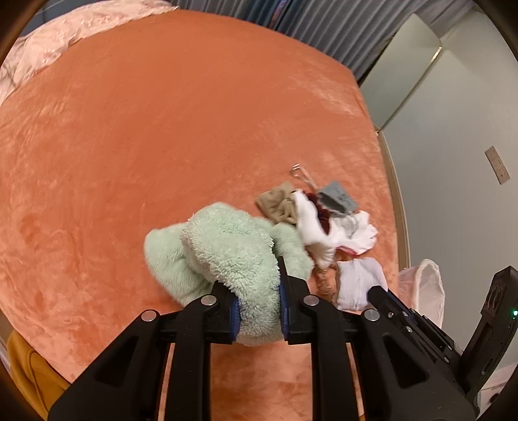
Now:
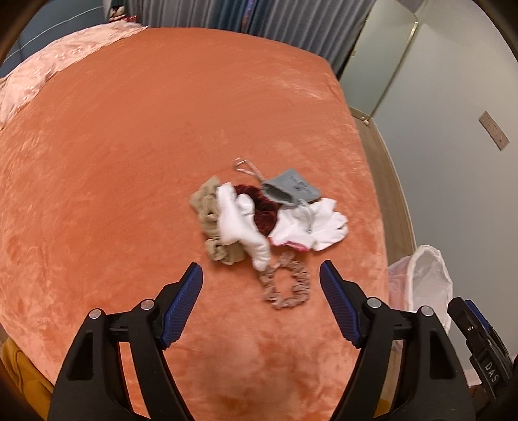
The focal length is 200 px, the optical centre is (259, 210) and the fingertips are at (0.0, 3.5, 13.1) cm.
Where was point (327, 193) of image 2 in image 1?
[361, 206]
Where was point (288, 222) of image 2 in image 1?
[337, 229]
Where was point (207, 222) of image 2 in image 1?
[283, 223]
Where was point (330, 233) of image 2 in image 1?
[365, 241]
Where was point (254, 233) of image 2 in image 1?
[326, 238]
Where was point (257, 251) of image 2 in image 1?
[326, 253]
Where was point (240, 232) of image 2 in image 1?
[320, 236]
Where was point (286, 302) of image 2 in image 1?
[335, 296]
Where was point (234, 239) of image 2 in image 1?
[314, 242]
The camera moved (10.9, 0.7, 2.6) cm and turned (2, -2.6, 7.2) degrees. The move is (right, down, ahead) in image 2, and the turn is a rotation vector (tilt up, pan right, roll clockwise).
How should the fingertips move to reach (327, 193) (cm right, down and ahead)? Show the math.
Same point in image 1: (361, 206)
Lens distortion: too large to triangulate
Depth by eye ≈ 35.5 cm
Right of the camera ≈ 12.6 cm
Down from the camera ≈ -3.2 cm
From the fingertips = (right, down, depth) - fingertips = (12.6, -3.2, 35.5) - (0.0, 3.5, 13.1) = (12.6, -6.7, 22.4) cm
Between the fingers? no
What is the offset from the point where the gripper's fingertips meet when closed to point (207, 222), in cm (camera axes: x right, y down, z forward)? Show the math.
Same point in image 1: (283, 223)
Lens distortion: small
With the camera's turn undone = (283, 223) rotated by (-2, 2.6, -7.2) degrees = (294, 226)
Parallax in x = 294 - 207 = 87 px
Pixels from centre = 294 - 259 = 35 px
Depth = (focal length * move right - pixels from centre * move ahead) / parallax = (200 * 10.9 - 35 * 2.6) / 87 = (2180 - 91) / 87 = 2089 / 87 = 24.0 cm
Right of the camera ≈ -6.5 cm
Down from the camera ≈ 1.5 cm
From the fingertips = (right, down, depth) - fingertips = (-6.5, 1.5, 24.0) - (0.0, 3.5, 13.1) = (-6.5, -2.0, 10.9) cm
Between the fingers? no
